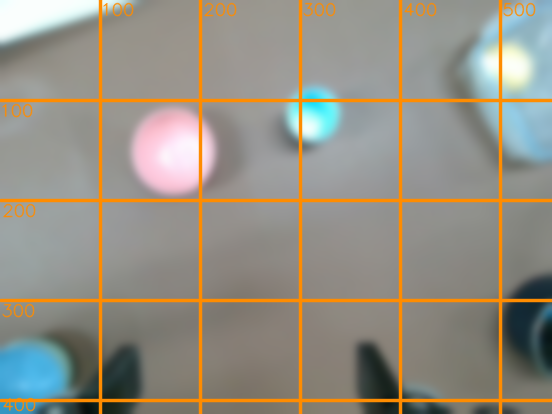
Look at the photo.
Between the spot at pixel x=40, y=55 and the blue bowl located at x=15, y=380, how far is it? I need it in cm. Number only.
57.8

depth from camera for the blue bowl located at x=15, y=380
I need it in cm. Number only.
64.0

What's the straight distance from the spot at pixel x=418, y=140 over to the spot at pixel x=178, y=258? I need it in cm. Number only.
46.3

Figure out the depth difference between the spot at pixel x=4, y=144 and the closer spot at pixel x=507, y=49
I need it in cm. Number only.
9.2

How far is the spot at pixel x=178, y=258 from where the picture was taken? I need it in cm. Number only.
65.3

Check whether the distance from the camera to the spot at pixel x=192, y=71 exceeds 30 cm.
yes

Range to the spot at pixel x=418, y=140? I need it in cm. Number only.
62.0

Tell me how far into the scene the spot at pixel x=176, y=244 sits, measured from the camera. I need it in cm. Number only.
65.2

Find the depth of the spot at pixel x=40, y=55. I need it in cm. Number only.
64.0

